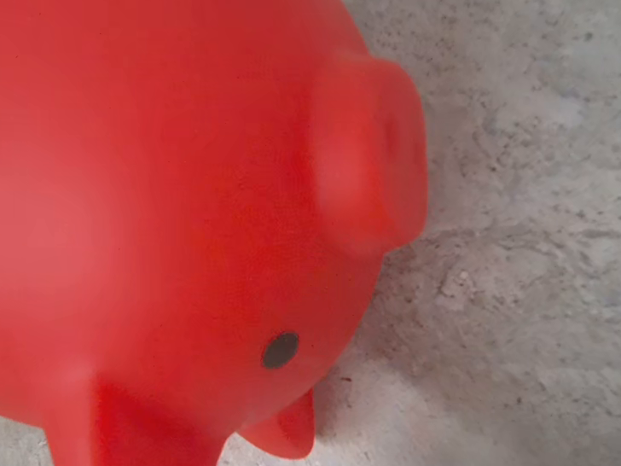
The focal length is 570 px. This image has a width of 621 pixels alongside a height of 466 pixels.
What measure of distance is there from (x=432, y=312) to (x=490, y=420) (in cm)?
2.8

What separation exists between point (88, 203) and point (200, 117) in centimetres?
1.9

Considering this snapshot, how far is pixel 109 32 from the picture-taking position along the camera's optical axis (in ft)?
0.265

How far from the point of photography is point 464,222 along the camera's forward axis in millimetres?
149

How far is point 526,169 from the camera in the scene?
0.474 feet

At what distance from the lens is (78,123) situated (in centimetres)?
7.8

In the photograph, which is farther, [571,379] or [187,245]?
[571,379]

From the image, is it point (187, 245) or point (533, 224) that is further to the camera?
point (533, 224)

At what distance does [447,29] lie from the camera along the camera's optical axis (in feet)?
0.535

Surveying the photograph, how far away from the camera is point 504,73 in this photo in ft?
0.501

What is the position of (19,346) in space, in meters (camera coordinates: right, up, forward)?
(-0.044, -0.016, 0.083)

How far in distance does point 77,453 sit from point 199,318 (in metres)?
0.026

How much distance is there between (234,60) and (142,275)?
0.103 feet

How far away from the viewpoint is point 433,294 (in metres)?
0.148

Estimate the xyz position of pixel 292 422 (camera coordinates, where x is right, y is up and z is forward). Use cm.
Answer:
(-0.5, -4.4, 13.7)

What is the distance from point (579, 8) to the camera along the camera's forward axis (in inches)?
5.82

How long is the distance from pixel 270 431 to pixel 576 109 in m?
0.101

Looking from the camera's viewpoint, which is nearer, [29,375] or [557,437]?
[29,375]

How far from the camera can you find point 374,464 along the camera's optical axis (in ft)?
0.469

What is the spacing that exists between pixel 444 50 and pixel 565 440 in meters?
0.097

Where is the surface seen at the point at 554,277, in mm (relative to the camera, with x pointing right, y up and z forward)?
(55, -11, 136)
